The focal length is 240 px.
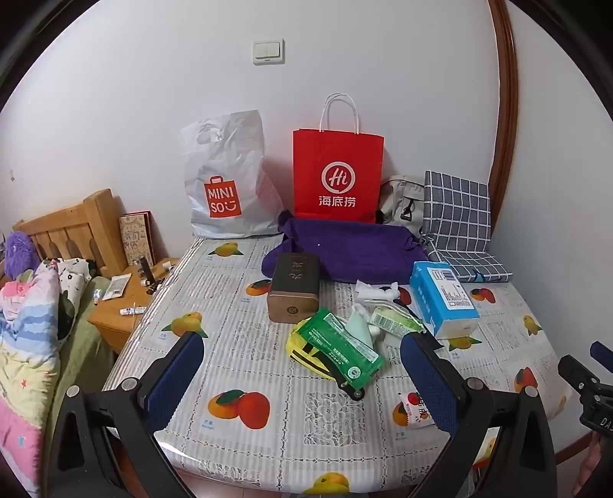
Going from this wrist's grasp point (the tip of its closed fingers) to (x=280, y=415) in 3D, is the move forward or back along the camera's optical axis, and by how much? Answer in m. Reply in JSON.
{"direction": "forward", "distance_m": 0.127}

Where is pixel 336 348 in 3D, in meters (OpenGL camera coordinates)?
(0.046, -0.113, -0.308)

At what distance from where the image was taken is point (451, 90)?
47.4cm

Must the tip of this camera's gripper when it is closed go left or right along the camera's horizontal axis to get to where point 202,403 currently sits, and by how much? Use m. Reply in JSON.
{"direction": "left", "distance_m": 0.136}

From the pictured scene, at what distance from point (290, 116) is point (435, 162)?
1.555 ft

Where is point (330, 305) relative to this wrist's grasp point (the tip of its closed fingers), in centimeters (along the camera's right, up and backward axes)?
(5.0, -3.6, -29.6)

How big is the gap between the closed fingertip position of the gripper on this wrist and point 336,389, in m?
0.214

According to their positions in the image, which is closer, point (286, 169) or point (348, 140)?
point (348, 140)

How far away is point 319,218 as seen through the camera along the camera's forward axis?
0.633 metres

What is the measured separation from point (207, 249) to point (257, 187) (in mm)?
202

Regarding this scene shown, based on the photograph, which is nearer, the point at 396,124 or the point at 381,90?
the point at 381,90

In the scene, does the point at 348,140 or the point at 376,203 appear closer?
the point at 348,140

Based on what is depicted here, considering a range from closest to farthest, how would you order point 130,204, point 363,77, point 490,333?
point 490,333 < point 363,77 < point 130,204

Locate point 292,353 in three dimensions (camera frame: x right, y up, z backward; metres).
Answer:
(-0.015, -0.123, -0.316)

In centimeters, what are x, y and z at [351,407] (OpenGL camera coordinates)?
(6.4, -18.6, -26.8)

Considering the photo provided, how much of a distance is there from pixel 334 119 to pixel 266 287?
50.1 centimetres

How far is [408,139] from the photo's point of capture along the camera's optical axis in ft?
1.946

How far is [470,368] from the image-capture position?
0.964 ft

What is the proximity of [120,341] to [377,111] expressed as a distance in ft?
3.556

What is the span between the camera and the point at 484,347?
32.2 cm

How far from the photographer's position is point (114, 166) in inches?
24.81

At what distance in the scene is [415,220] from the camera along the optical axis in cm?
59.9

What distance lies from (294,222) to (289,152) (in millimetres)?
219

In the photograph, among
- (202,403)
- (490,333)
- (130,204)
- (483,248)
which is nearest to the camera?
(202,403)

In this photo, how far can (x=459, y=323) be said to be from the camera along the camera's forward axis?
325mm

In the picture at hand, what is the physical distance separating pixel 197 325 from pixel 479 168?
957mm

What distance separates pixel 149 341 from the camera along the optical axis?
32.9cm
